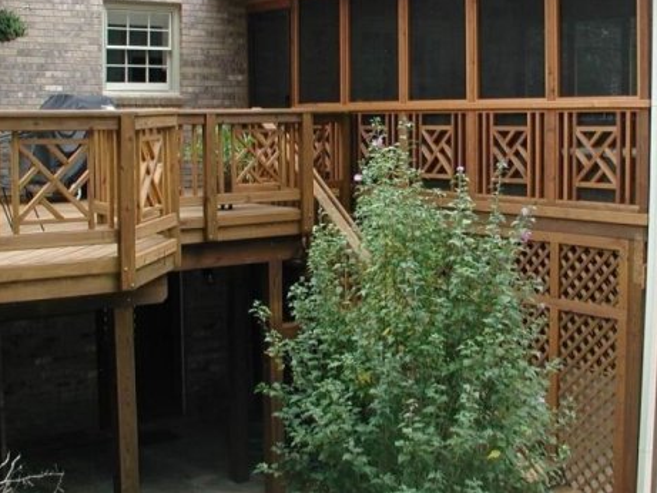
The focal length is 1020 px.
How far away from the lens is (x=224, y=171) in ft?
29.5

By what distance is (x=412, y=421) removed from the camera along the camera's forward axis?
587 centimetres

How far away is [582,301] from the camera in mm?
8518

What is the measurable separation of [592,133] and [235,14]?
5.49 metres

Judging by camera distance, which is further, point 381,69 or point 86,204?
point 381,69

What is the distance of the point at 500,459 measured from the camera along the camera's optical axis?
5.88 metres

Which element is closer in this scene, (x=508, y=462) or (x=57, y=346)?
(x=508, y=462)

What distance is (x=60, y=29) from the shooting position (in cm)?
1116

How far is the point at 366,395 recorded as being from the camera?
6.21 meters

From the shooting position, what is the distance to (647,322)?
8.06 meters

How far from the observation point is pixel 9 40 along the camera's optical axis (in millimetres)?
10678

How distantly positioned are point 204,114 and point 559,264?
10.6 feet

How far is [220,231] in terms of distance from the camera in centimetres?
873

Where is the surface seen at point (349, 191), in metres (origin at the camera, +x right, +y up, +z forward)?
(0.22, 0.55, 10.32)

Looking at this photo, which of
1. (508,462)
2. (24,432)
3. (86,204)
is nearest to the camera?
(508,462)

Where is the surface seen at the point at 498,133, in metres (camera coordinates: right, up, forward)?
(1.50, 1.00, 8.98)

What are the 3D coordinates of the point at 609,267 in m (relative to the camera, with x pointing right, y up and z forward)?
(2.29, -0.17, 8.25)

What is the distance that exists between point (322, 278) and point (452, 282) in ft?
3.19

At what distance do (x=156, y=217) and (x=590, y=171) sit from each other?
3586 millimetres

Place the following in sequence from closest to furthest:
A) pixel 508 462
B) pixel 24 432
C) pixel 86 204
1. pixel 508 462
2. pixel 86 204
3. pixel 24 432

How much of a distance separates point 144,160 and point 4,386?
218 inches

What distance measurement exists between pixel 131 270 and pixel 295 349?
120cm

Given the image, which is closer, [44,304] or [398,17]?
[44,304]
